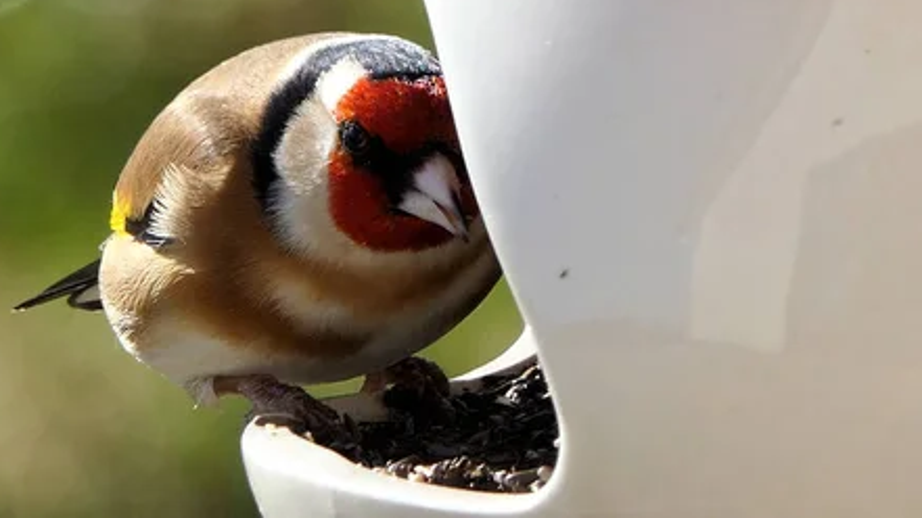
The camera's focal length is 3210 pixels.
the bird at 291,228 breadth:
6.0cm.
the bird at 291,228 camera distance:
48.7cm.
